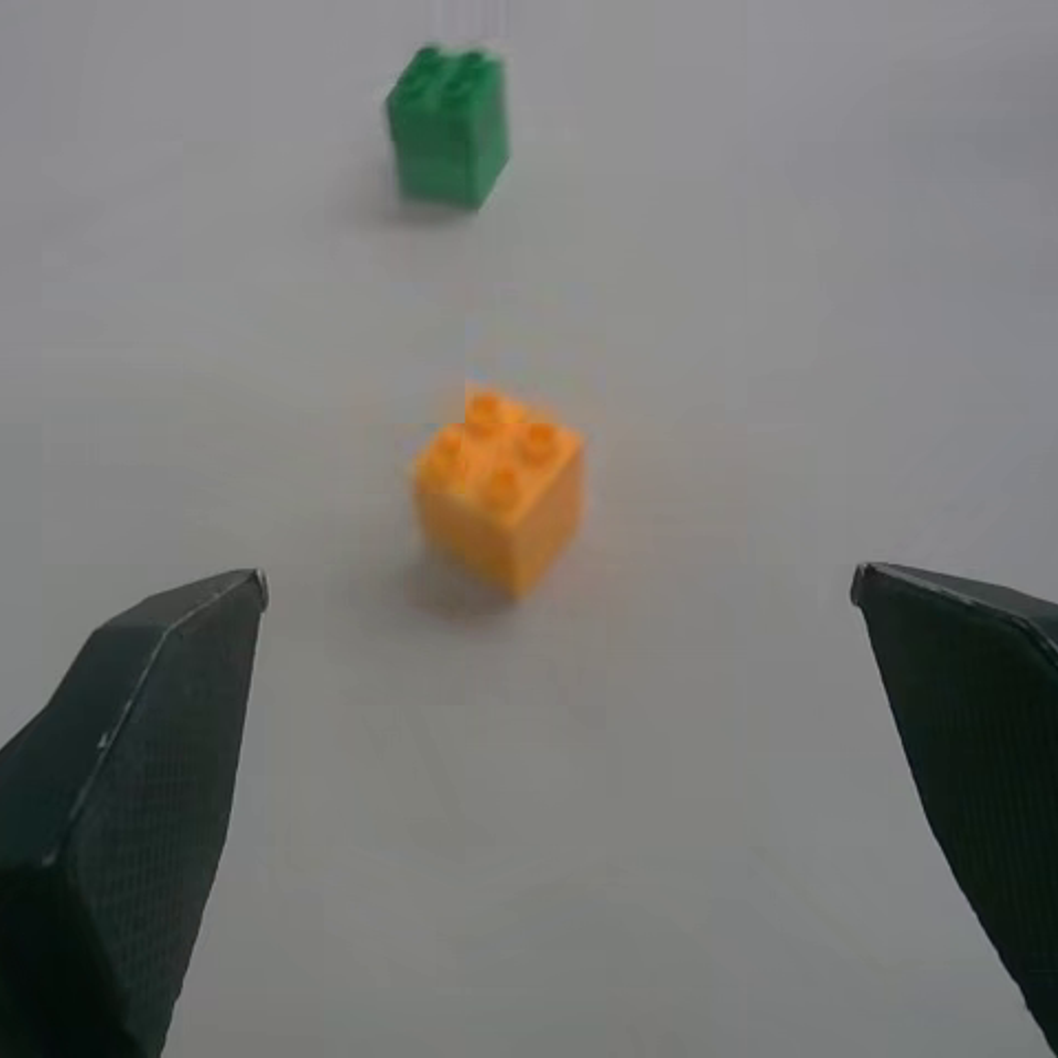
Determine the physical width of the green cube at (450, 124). 4.0 cm, roughly.
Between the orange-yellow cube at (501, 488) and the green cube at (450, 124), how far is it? Somewhere around 14.1 cm.
